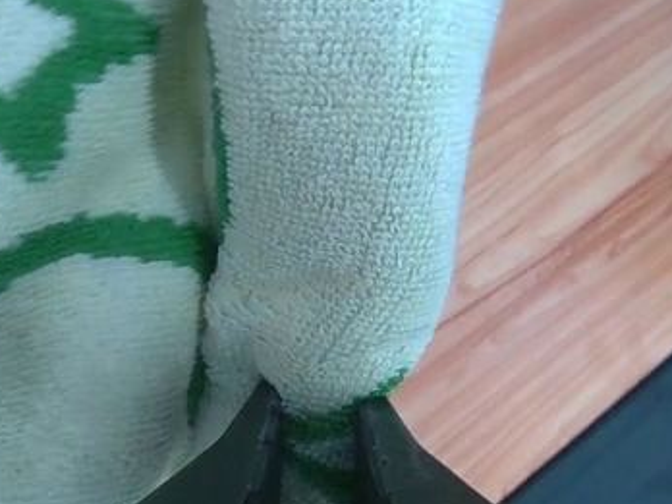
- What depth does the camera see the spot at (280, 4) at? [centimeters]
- 10.4 centimeters.
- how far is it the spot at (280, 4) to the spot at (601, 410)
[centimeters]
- 19.2 centimeters.
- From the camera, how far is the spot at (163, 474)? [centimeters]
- 14.4 centimeters.
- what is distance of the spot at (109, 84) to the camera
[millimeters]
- 127 millimeters.
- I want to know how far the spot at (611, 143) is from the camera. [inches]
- 8.7 inches.
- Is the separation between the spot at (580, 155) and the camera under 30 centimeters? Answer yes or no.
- Yes.
